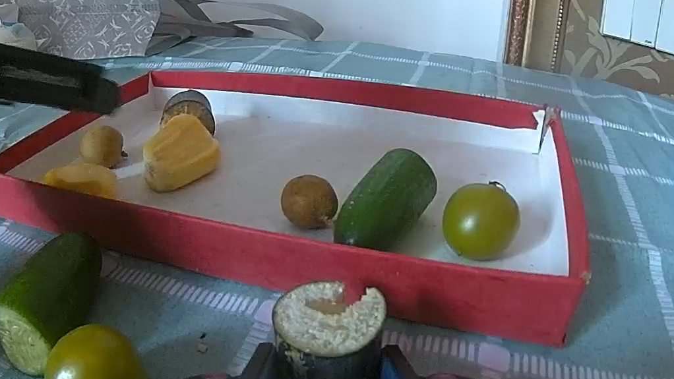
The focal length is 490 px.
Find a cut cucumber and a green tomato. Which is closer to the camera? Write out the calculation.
Cut cucumber: pixel (46, 301), depth ≈ 15.9 cm
Green tomato: pixel (481, 222), depth ≈ 20.6 cm
Comparison: 15.9 < 20.6
Answer: cut cucumber
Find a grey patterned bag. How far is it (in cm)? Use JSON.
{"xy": [86, 8], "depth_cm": 51.8}
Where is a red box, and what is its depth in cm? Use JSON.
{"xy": [277, 258], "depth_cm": 18.9}
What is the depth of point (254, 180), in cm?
28.3
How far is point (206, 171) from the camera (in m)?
0.279
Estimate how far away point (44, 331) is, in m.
0.153
